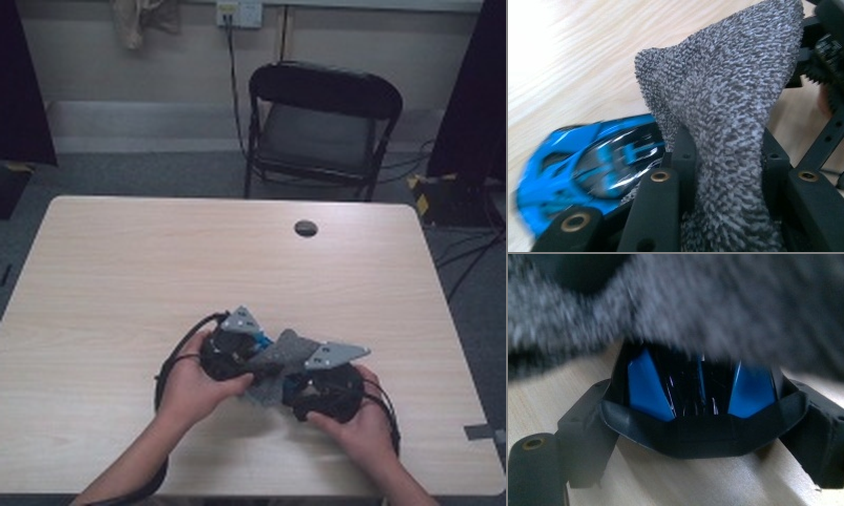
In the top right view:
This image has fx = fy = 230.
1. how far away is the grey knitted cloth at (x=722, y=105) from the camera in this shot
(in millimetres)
That's 75mm.
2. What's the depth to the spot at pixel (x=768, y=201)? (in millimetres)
Around 71mm.
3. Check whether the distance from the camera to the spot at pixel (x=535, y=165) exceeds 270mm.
No
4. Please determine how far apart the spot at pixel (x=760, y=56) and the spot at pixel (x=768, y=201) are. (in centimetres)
About 5.1cm, straight-line.
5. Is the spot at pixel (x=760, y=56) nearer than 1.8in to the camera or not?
No
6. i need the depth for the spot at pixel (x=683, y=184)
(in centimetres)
It's 7.5cm away.
